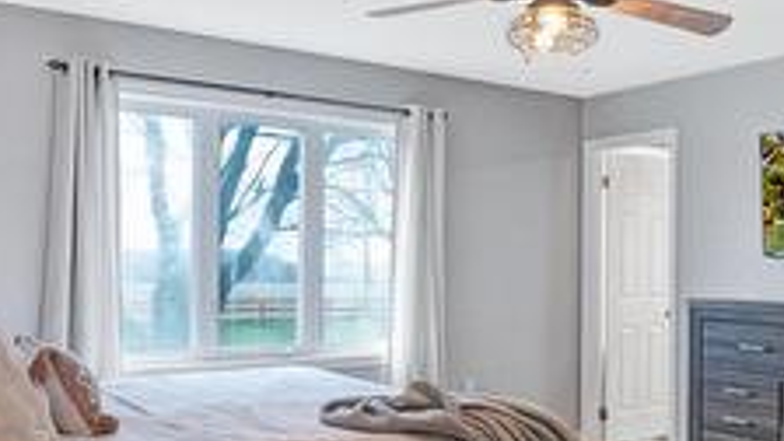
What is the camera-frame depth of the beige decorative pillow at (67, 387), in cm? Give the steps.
Opposite edges: (16, 338), (116, 432)
True span across the line of sight ≈ 38.2 cm
Span in the image = √((116 - 16)² + (432 - 338)²) = 137 px
Focal length ≈ 880 px
Distance from the camera = focal length · true span / span in the image = 880 · 38.2 / 137 = 245.4 cm
